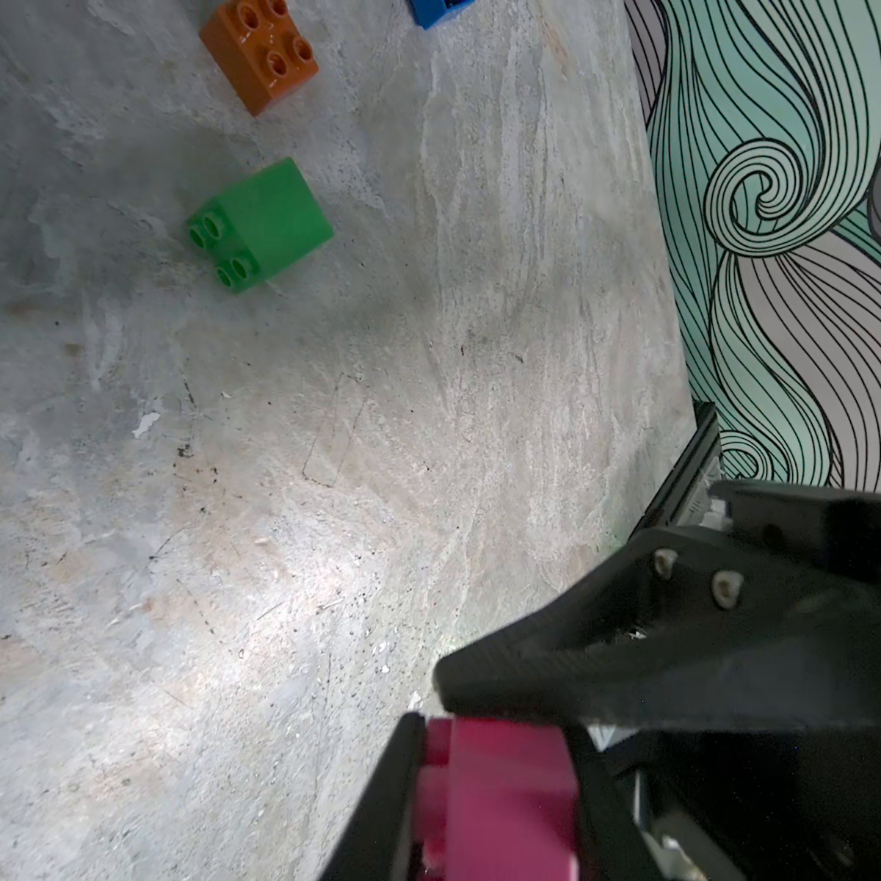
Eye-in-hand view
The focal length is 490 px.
Sliding the orange brick located at (x=262, y=53) over to the green brick located at (x=257, y=227) would move it in the image in this vertical direction: down.
To reach the horizontal middle of the picture, the orange brick located at (x=262, y=53) must slide right.
To bring the green brick located at (x=257, y=227) to the horizontal middle of the image, push it to the right.
